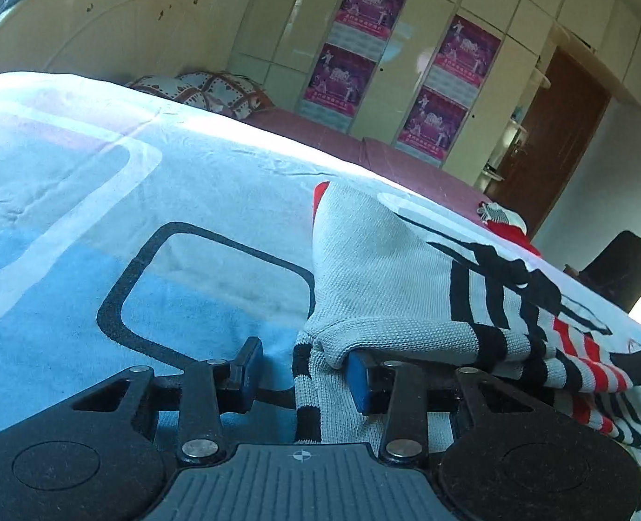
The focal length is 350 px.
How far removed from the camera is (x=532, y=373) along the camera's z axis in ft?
0.595

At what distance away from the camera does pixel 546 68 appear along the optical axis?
2.350 meters

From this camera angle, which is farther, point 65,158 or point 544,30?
point 544,30

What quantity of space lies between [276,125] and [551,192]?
307.3cm

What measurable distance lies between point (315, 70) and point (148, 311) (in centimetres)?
254.0

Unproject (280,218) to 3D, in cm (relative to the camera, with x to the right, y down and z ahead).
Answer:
(-2.9, -3.1, 25.5)

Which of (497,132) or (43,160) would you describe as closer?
(43,160)

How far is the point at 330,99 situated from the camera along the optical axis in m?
2.385

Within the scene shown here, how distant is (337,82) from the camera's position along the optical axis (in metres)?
2.307

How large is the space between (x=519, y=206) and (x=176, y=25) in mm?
3423

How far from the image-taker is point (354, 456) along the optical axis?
6.2 centimetres

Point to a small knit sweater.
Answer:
(386,278)

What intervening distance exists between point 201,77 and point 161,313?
1655 mm

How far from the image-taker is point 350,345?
12.4 cm

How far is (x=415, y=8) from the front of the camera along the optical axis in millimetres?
1937

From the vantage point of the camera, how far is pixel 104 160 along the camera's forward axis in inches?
8.69

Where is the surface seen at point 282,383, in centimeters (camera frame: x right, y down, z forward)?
(-1.4, 4.8, 12.9)

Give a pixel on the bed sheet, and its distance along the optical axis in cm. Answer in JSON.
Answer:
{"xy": [70, 222], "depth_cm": 16.2}

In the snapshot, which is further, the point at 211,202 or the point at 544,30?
the point at 544,30
